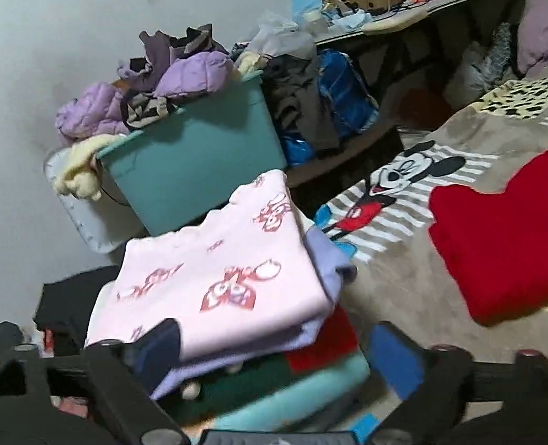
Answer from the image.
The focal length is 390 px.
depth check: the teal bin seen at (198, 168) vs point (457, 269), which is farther The teal bin seen at (198, 168).
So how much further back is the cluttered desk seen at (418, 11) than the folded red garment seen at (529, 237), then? 65.3 centimetres.
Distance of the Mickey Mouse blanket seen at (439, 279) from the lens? 38.2 centimetres.
